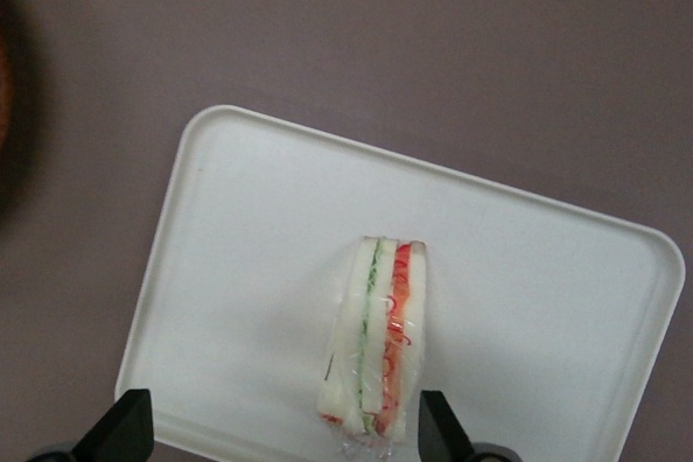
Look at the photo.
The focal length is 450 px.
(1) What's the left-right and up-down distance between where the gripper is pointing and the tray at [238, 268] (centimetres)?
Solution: Left 5.2 cm and up 0.7 cm.
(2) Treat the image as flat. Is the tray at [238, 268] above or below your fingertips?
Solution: Above.
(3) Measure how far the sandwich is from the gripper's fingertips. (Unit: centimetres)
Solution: 12.0 cm.
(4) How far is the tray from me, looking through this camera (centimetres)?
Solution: 34.9 cm.
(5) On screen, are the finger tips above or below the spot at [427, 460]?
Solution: Above.
